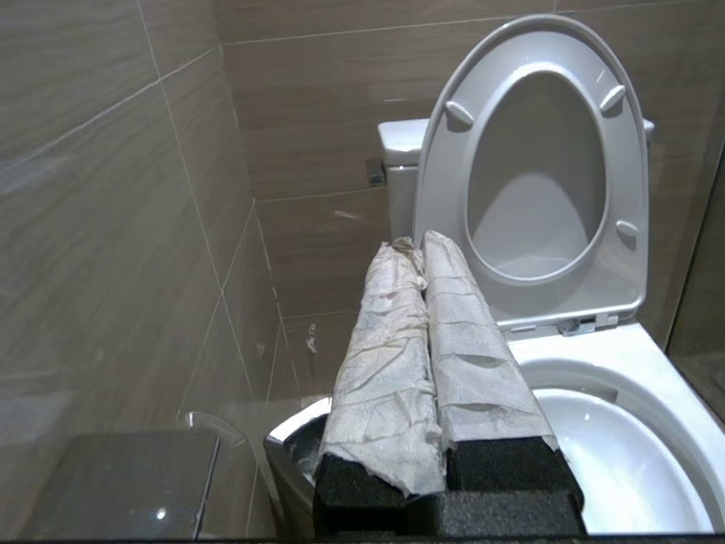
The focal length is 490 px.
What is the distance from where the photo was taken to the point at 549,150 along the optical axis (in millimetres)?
711

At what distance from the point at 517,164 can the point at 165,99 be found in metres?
0.48

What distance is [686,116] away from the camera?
0.96 metres

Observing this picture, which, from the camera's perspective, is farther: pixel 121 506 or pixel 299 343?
pixel 299 343

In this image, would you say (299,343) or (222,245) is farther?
(299,343)

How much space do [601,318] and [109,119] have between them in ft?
2.50

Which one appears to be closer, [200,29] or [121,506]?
[121,506]

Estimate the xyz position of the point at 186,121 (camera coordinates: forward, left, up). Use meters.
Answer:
(0.648, 0.233, 0.199)

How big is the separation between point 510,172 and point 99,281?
0.56 m

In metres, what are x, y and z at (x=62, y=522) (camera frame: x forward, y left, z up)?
(0.304, 0.190, -0.159)

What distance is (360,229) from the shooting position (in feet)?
3.50

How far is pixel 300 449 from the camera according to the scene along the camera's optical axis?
879 mm

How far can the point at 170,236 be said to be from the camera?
0.56 meters

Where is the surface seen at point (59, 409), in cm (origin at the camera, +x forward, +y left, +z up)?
(33.2, 20.8, -9.4)

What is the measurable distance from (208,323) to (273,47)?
525 millimetres

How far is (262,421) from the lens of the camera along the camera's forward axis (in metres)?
0.90

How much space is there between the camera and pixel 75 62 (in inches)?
15.58

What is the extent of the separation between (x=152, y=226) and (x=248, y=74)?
0.50 metres

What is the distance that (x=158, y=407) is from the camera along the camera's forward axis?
490 mm

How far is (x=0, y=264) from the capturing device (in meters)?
0.29

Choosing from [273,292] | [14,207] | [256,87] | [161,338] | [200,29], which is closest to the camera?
[14,207]

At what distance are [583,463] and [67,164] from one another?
2.658ft

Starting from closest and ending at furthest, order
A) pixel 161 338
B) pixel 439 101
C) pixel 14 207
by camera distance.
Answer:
1. pixel 14 207
2. pixel 161 338
3. pixel 439 101
